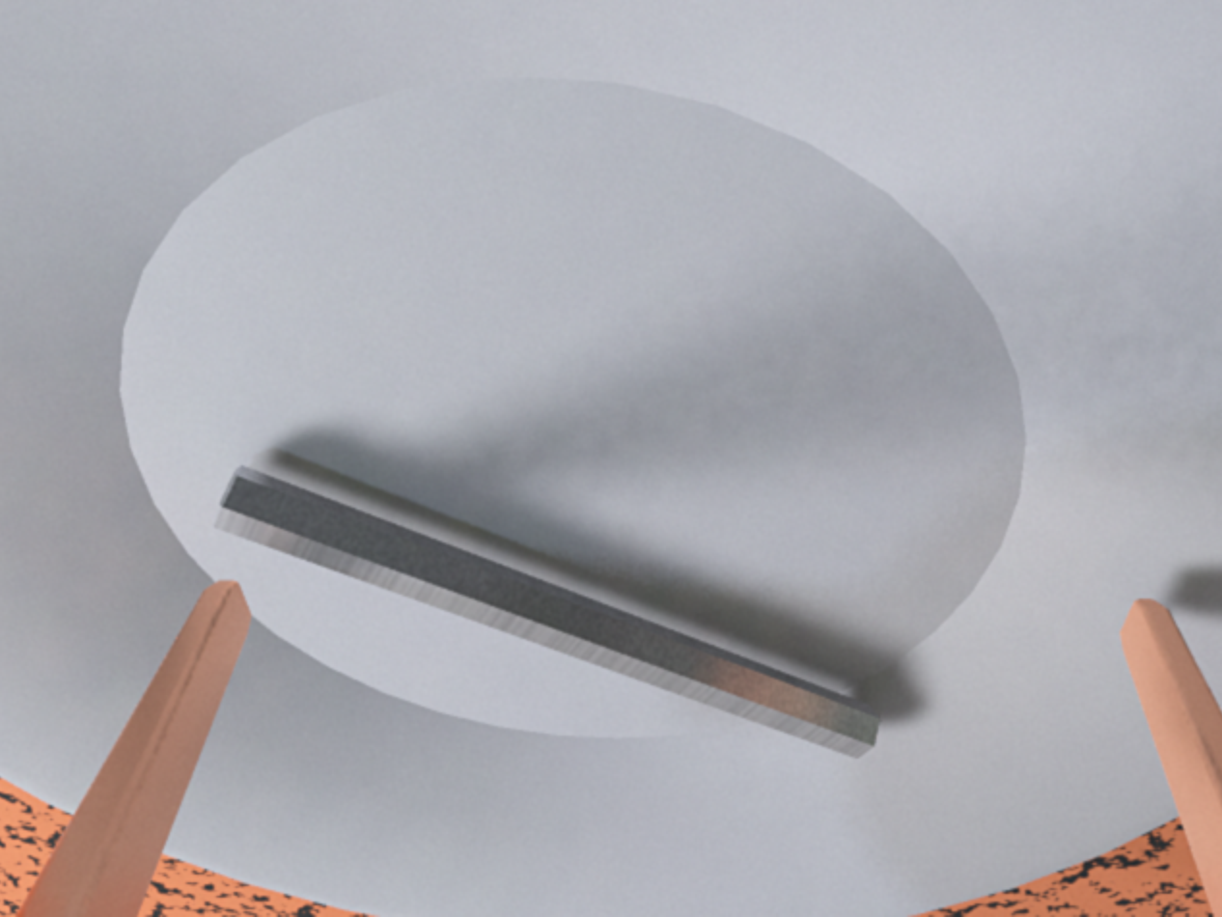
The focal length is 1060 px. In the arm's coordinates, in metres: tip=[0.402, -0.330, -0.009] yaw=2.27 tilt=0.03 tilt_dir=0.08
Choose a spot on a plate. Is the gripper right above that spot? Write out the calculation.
Plate: pixel (674, 404)
Going straight down, the gripper lands at: (689, 528)
Error right in the picture: about -0.002 m
Error up in the picture: about 0.016 m
Picture right, in the arm's axes = (cos(yaw), sin(yaw)) = (cos(2.27), sin(2.27)) = (-0.644, 0.765)
Picture up, in the arm's axes = (-sin(yaw), cos(yaw)) = (-0.765, -0.644)
Move = error right * picture right + error up * picture up = -0.002 * (-0.644, 0.765) + 0.016 * (-0.765, -0.644) = (-0.011, -0.012) m
Goal = tip + move = (0.402, -0.330) + (-0.011, -0.012) = (0.391, -0.342) m
Length of the move = sqrt((-0.011)^2 + (-0.012)^2) = 0.016 m
Lined up (within 0.02 m)? 0.016 < 0.02, so yes
